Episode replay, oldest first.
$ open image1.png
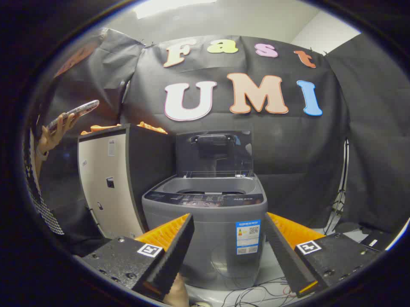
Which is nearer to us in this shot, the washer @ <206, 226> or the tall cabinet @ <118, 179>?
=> The washer.
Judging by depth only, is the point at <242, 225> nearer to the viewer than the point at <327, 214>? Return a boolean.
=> True
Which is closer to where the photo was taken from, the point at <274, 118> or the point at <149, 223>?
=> The point at <149, 223>.
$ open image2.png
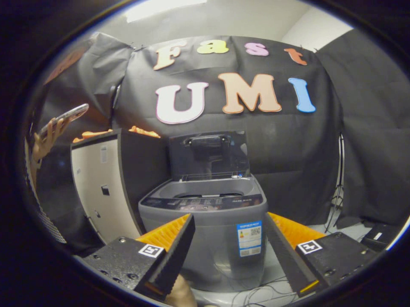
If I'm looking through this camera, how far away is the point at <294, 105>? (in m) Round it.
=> 0.66 m.
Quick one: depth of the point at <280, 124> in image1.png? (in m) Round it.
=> 0.65 m.
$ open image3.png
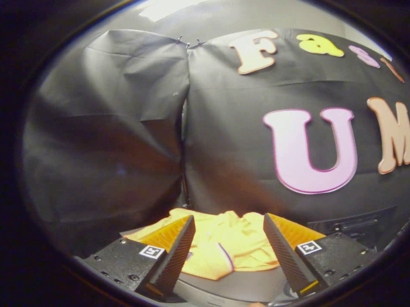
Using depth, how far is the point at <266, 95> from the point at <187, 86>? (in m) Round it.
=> 0.34 m.
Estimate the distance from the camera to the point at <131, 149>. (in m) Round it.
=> 0.37 m.
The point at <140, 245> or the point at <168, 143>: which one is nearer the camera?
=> The point at <140, 245>.
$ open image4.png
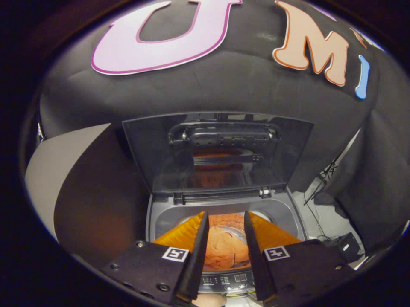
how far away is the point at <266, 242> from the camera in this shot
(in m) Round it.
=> 0.07 m.
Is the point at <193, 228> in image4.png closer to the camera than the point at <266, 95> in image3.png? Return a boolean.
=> True
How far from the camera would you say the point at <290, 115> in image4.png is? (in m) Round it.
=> 0.27 m.
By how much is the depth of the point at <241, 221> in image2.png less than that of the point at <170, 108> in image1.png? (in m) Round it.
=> 0.49 m.
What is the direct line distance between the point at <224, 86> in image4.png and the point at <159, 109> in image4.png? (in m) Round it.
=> 0.12 m.
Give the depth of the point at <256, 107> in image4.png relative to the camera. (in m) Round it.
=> 0.25 m.
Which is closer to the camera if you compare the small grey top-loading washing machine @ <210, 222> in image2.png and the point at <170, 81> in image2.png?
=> The small grey top-loading washing machine @ <210, 222> in image2.png.
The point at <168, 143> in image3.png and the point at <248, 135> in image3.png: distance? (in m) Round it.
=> 0.26 m.
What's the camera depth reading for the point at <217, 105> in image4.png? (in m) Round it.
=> 0.24 m.
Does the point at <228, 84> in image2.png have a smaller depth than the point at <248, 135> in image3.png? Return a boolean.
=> False
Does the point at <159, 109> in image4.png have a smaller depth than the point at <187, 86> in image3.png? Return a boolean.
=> True
